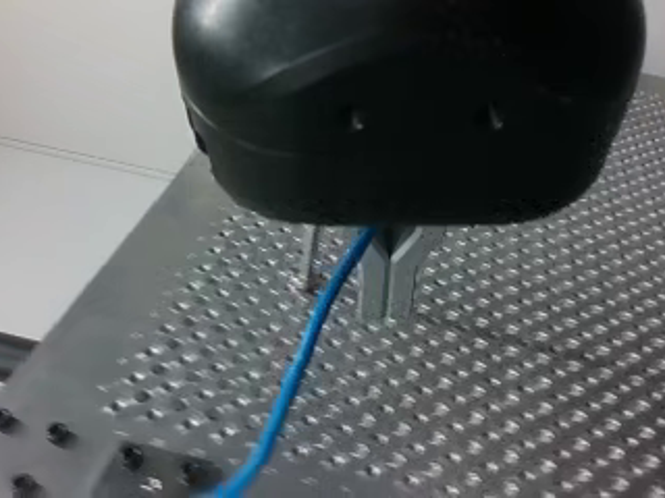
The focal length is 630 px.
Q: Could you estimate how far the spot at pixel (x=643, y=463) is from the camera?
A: That's 35.4 cm.
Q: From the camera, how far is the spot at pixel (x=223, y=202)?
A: It's 49.1 cm away.
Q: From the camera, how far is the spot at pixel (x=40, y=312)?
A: Around 127.0 cm.
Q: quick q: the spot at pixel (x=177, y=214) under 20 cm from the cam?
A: no
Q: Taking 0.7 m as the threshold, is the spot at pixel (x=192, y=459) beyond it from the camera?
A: no
